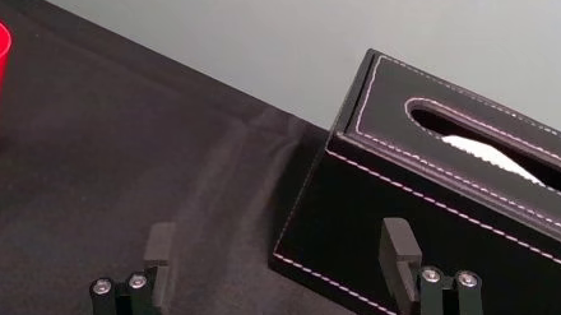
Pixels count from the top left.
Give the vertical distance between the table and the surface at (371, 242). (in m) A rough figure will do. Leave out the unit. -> 0.05
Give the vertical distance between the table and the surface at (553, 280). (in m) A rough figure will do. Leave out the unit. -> 0.07
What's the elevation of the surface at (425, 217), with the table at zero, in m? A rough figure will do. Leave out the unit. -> 0.08
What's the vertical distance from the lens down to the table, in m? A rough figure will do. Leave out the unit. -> 0.21
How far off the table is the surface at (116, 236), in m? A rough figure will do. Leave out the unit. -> 0.00
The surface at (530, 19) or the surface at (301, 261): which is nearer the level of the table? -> surface at (301, 261)
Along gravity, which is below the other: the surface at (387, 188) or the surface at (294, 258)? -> surface at (294, 258)
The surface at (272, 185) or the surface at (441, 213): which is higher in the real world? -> surface at (441, 213)
